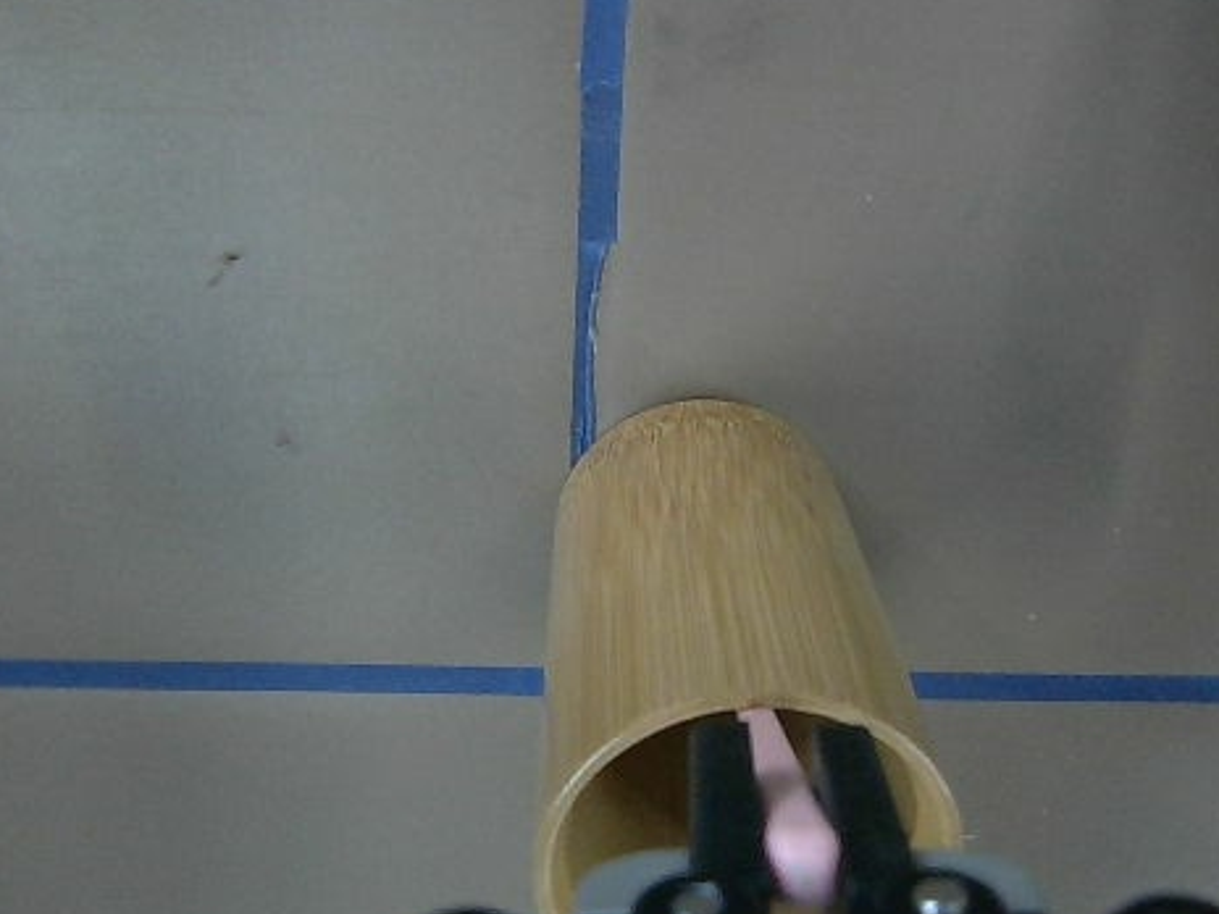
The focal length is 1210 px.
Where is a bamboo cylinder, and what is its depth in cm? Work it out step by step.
Position in the image: (702, 597)
Opposite edges: (548, 687), (880, 608)
Apparent size = √((880 - 548)² + (687 - 608)²) = 341 px
True size ≈ 7.4 cm
Distance from the camera = focal length × true size / apparent size = 1210 × 7.4 / 341 = 26.3 cm
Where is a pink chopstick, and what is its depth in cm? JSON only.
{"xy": [786, 828], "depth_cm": 14.0}
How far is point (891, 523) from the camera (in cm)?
35.1
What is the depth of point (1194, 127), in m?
0.31
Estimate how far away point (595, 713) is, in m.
0.23
